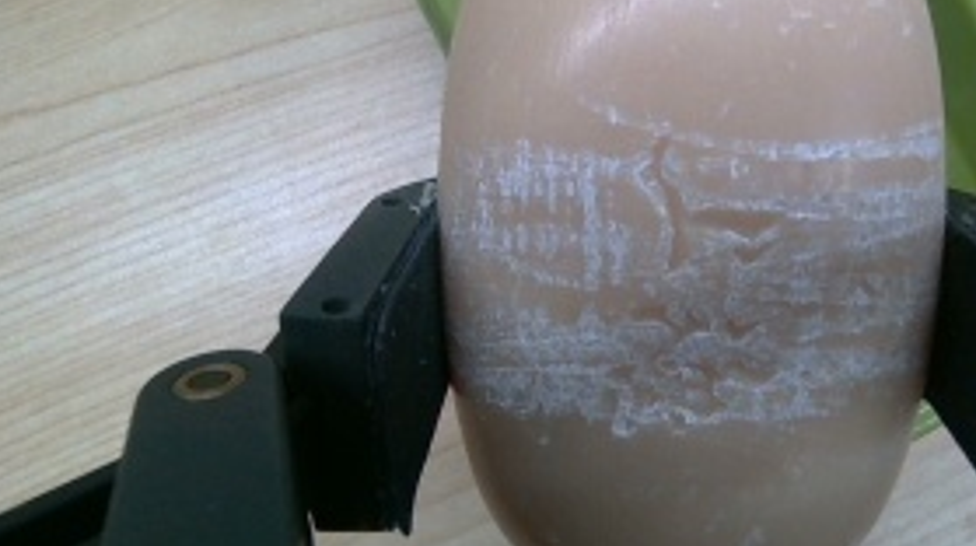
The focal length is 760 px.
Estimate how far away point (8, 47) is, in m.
0.160
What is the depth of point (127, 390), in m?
0.156
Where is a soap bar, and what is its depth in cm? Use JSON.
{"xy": [690, 187], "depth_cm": 6.5}
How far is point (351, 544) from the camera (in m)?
0.156
